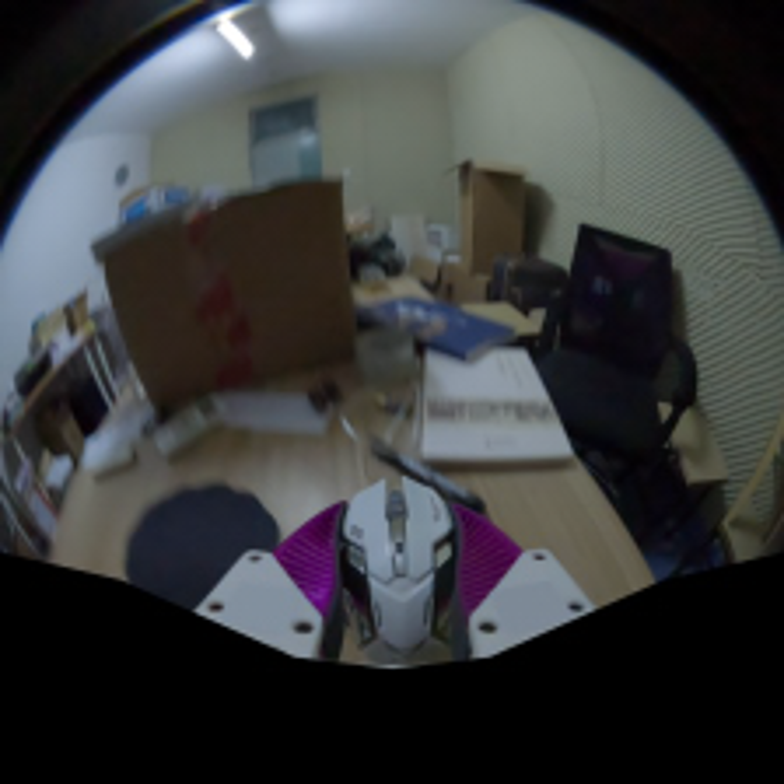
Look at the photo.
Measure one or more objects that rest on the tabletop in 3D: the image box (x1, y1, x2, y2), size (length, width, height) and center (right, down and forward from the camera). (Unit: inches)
black pen: [371, 438, 486, 514], [5.7, 0.8, 0.6], [1.3, 3.4, 12.0] in

